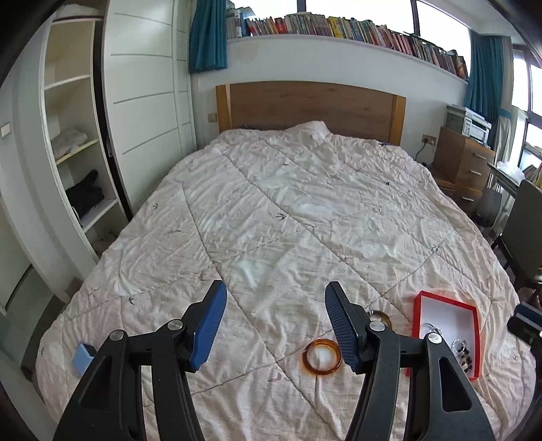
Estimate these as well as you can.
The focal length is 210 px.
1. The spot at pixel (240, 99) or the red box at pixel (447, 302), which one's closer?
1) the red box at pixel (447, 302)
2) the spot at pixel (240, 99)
1
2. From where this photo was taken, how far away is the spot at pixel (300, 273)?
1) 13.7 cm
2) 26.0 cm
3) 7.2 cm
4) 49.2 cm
4
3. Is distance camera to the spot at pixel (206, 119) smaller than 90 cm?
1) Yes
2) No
2
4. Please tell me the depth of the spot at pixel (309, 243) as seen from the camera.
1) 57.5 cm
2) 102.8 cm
1
